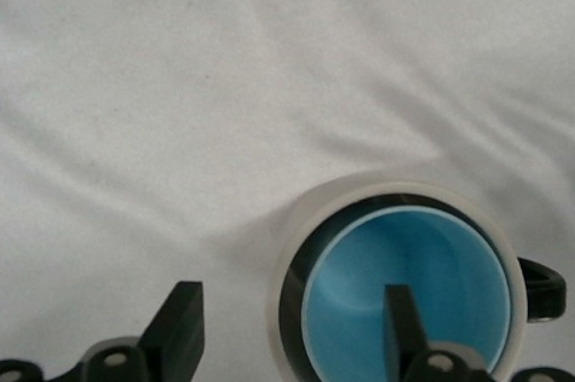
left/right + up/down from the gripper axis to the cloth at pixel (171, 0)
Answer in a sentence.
The sideways and vertical offset from the gripper's axis to the cloth at pixel (171, 0) is 2.6 inches left and 4.3 inches up.
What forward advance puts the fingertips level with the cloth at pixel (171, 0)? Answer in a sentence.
To be level with the cloth at pixel (171, 0), the gripper must still advance 4.7 inches.
